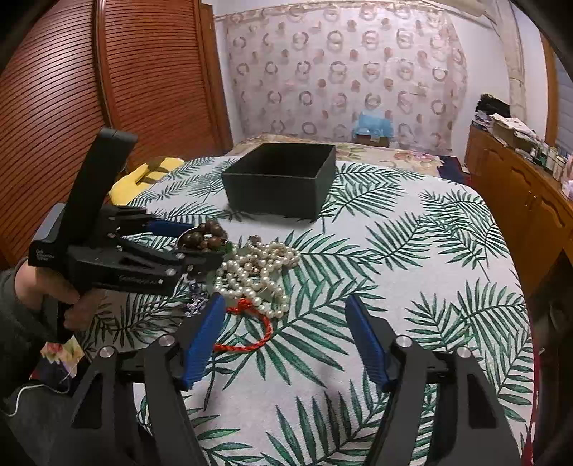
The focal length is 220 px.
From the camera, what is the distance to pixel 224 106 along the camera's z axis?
1.931 metres

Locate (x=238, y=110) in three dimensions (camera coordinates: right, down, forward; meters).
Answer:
(-0.514, -1.447, 2.076)

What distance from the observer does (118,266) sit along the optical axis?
11.4 centimetres

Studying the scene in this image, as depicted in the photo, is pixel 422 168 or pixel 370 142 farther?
pixel 370 142

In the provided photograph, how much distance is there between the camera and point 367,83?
4.983ft

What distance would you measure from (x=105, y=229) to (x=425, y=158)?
149.8 cm

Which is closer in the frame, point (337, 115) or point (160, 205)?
point (160, 205)

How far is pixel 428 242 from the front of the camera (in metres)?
0.217

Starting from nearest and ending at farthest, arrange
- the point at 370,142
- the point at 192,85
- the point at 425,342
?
1. the point at 425,342
2. the point at 192,85
3. the point at 370,142

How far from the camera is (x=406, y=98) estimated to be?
4.748 ft

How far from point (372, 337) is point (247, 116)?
2505mm

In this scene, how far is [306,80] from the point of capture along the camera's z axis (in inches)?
65.52

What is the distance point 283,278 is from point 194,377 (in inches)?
5.75

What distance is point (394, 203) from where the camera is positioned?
11.00 inches

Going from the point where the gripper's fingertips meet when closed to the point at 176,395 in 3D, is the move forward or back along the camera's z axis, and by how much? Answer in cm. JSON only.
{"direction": "back", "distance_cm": 8.0}

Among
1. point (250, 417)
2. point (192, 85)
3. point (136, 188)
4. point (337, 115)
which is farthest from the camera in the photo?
point (337, 115)

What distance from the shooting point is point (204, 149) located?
123.6 centimetres

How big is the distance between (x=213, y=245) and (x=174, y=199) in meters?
0.220

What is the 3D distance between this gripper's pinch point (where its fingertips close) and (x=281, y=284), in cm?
7.3

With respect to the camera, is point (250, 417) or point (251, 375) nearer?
point (250, 417)

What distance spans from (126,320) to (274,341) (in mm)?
161

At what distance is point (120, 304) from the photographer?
0.194m

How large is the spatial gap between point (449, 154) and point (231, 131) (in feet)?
7.601

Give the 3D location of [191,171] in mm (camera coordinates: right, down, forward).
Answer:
(-221, -165, 465)

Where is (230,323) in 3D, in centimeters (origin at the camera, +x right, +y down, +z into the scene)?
(-4.7, 6.9, 17.6)

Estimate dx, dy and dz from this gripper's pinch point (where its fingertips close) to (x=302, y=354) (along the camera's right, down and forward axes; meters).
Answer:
(0.011, 0.047, 0.020)

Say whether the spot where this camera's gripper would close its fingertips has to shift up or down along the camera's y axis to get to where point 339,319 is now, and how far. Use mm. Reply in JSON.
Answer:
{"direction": "down", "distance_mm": 26}
